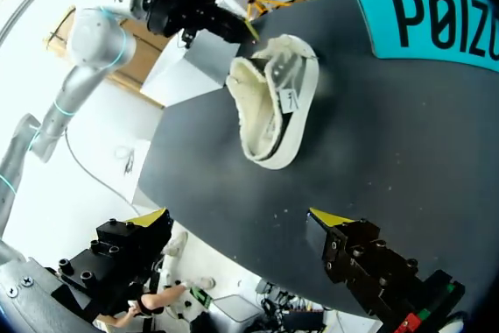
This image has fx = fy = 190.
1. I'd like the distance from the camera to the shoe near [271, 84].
About 9.0 inches.
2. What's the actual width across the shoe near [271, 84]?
About 5.0 inches.
